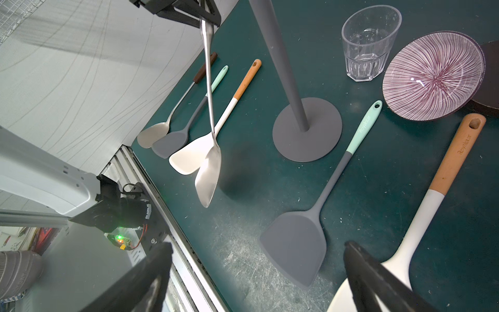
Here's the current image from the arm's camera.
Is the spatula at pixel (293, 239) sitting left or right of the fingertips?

right

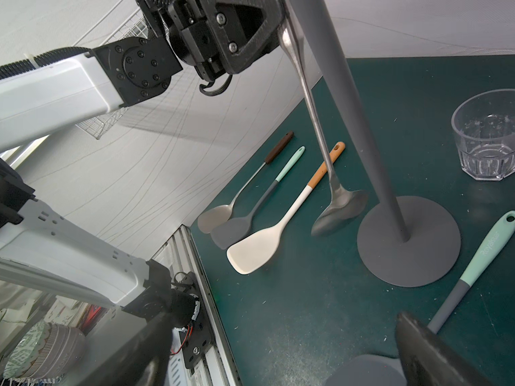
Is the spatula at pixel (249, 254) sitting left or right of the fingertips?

left

